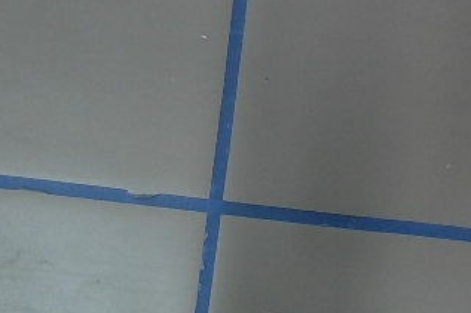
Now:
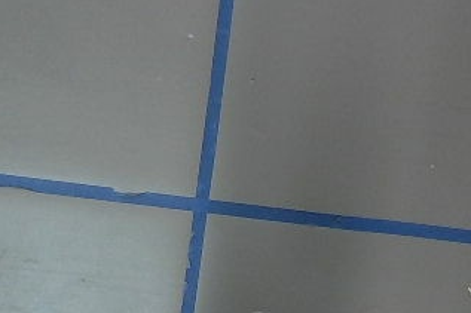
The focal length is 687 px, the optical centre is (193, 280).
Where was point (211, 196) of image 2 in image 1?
[225, 197]
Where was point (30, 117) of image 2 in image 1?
[44, 120]
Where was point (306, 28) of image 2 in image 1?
[320, 28]
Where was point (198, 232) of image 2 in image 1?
[212, 233]
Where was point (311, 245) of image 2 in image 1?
[325, 246]
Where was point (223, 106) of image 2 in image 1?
[237, 106]
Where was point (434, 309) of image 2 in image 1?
[450, 310]
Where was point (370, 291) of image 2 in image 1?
[385, 292]
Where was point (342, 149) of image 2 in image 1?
[356, 149]
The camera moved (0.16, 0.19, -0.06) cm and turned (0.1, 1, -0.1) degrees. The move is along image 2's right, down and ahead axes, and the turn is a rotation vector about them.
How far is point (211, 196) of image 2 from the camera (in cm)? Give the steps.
Match in image 1: (225, 197)
Lens distortion: small
Without the rotation = (225, 197) rotated by (-0.1, -1, 0.1) degrees = (213, 198)
Disparity in x = 213 − 211 = 2 px, too small to triangulate
Depth ≈ 49.1 cm
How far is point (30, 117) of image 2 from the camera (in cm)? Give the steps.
Match in image 1: (44, 120)
Lens distortion: small
Without the rotation = (44, 120) rotated by (-0.1, -1, 0.1) degrees = (32, 120)
Disparity in y = 120 − 117 = 3 px, too small to triangulate
Depth ≈ 48.1 cm
